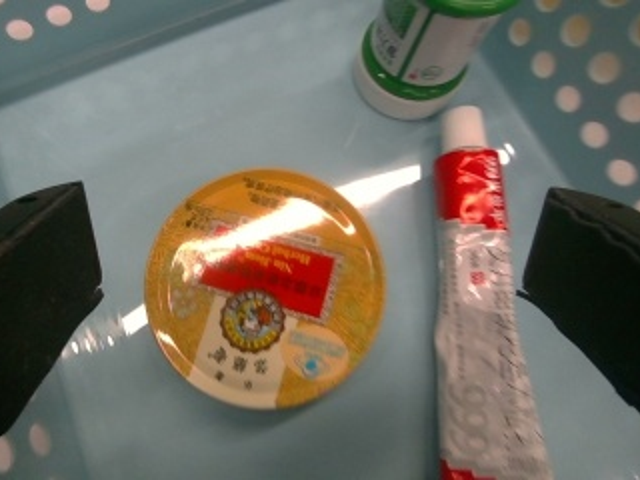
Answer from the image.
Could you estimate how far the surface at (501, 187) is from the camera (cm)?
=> ~14.3 cm
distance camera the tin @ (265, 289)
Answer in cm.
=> ~12.4 cm
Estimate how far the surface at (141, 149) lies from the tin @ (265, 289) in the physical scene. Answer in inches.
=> ~3.1 in
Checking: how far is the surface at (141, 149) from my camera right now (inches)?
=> ~6.3 in
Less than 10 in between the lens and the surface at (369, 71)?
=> yes
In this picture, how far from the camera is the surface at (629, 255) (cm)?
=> ~6.8 cm
